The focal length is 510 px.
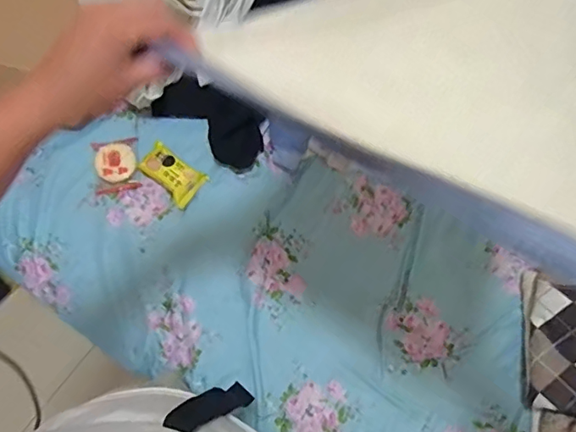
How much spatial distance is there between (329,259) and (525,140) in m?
0.550

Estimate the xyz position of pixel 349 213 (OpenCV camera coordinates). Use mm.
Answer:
(111, -4, 925)

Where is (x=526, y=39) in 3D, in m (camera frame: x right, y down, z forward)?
(0.197, -0.146, 0.424)

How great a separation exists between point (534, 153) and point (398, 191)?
1.817ft

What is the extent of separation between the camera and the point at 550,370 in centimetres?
77.7

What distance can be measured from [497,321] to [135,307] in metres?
0.607

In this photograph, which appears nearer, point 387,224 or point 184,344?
point 184,344

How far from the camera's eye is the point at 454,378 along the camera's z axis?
2.753 ft

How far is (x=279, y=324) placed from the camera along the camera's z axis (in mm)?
862

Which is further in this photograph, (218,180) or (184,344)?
(218,180)

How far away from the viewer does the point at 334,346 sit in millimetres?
855

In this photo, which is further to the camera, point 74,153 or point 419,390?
point 74,153

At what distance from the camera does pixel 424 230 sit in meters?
0.911

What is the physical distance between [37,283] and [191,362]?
303 mm

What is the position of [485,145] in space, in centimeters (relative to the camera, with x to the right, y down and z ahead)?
(14.6, -5.2, 37.9)

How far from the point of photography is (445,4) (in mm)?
449

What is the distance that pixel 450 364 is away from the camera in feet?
2.773

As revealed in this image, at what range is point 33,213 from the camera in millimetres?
903

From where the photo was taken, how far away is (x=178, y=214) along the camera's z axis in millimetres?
902

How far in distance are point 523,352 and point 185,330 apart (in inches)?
22.01

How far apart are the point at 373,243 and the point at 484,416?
0.329 meters
